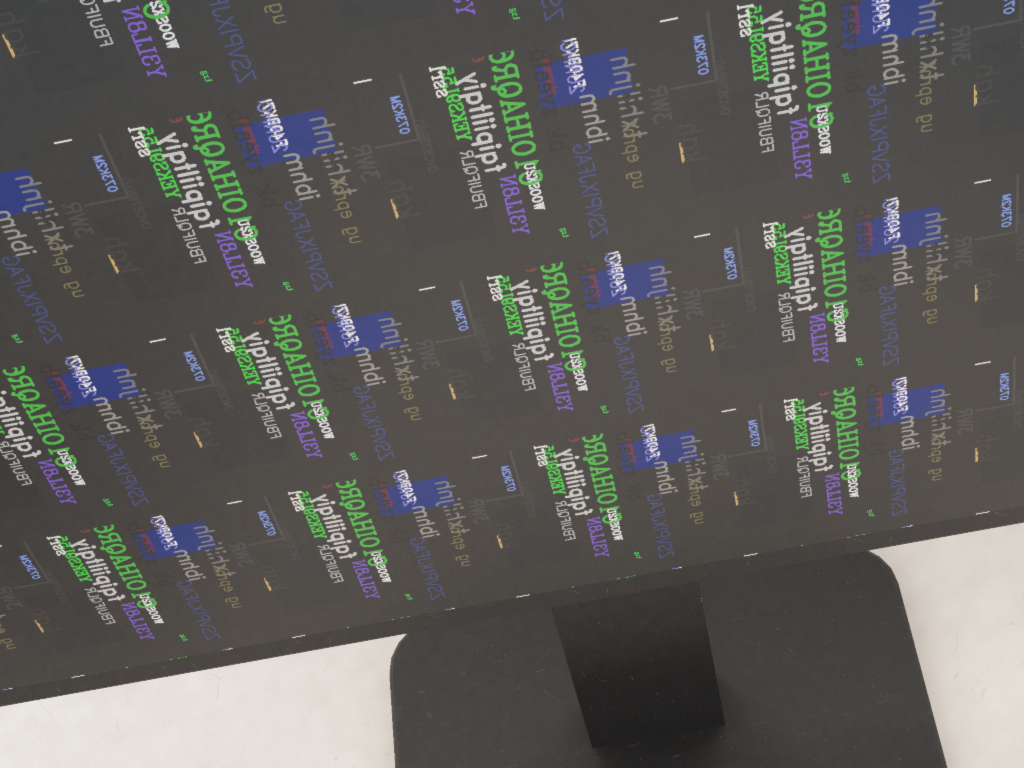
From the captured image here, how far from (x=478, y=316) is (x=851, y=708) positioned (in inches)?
11.65

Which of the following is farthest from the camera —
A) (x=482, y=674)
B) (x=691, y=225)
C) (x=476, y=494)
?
(x=482, y=674)

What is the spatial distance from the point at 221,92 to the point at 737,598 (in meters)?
0.405

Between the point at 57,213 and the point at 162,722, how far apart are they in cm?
37.7

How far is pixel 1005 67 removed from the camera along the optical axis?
0.554 m

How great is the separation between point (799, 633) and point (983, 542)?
9.3cm

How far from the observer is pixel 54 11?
51.0 cm

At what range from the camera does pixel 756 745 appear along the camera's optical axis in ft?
2.672

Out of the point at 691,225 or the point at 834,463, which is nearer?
the point at 691,225

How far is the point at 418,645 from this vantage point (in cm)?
87.4

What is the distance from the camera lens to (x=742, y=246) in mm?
598

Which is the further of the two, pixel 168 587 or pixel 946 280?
pixel 168 587

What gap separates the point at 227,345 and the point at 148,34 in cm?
12.0

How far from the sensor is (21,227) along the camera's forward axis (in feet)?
1.853

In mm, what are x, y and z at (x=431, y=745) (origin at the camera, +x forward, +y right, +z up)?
(841, -33, -150)

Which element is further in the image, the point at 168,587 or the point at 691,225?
the point at 168,587

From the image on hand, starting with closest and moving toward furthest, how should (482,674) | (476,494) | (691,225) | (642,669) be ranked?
(691,225)
(476,494)
(642,669)
(482,674)

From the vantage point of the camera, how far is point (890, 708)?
0.814m

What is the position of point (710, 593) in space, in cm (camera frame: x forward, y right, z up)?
(86.4, 8.5, -8.9)

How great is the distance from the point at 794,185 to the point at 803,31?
0.186ft

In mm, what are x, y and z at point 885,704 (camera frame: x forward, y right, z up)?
(816, 150, -129)

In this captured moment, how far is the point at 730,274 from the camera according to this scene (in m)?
0.606

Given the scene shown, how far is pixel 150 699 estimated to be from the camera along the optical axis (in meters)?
0.893
